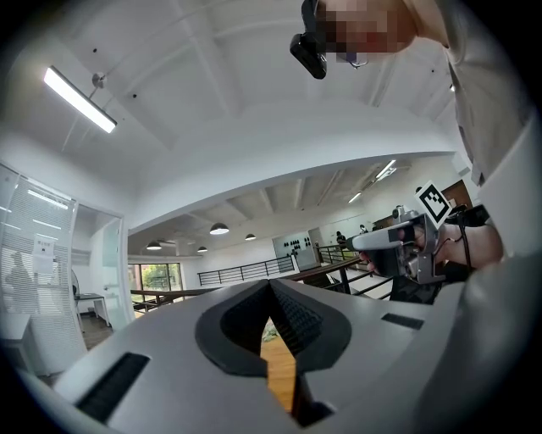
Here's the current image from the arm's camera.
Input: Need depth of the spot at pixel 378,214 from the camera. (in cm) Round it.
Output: 541 cm.
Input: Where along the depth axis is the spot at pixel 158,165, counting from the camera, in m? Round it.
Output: 1.94 m.
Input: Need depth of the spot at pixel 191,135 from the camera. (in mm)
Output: 1975 mm.
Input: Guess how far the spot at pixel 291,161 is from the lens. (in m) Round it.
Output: 1.49 m.
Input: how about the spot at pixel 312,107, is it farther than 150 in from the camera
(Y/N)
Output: N.
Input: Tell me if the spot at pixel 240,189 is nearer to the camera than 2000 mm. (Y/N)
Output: Y.
